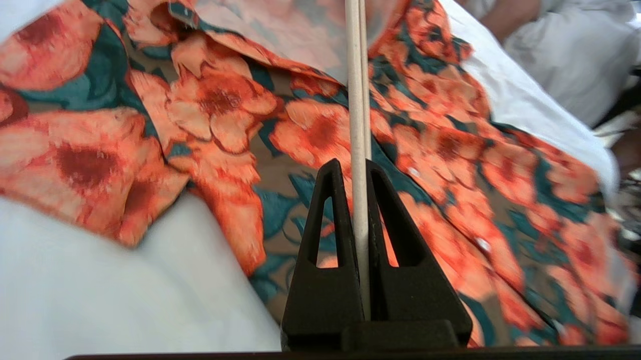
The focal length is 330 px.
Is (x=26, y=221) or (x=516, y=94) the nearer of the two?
(x=26, y=221)

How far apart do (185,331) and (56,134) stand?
175 mm

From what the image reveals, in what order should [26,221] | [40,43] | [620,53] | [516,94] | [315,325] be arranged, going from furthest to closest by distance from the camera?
[620,53] > [516,94] > [40,43] > [26,221] > [315,325]

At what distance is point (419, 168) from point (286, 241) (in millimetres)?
195

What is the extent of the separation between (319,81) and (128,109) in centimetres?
20.0

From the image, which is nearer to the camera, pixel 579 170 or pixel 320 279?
pixel 320 279

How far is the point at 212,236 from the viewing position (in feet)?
0.793

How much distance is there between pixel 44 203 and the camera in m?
0.211

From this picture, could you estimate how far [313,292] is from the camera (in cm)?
7.8

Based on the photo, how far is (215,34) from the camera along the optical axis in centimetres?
32.1

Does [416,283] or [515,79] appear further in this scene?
[515,79]

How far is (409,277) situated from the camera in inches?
3.07

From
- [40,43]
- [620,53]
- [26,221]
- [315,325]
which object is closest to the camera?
[315,325]

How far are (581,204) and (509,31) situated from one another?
95.5 cm

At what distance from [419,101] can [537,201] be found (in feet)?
0.674

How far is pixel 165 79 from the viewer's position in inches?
11.91

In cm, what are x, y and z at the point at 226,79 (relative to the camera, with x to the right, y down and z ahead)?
(-9.3, -10.3, 32.0)

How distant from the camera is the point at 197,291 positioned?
21.8 cm

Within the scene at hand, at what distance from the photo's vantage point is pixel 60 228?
20.7cm

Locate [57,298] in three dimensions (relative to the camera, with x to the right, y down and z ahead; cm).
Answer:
(-15.3, 6.8, 18.8)

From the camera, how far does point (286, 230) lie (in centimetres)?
26.2

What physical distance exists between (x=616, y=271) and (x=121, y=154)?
1.999 ft

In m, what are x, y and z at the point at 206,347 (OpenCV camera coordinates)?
(-0.072, 0.104, 0.202)
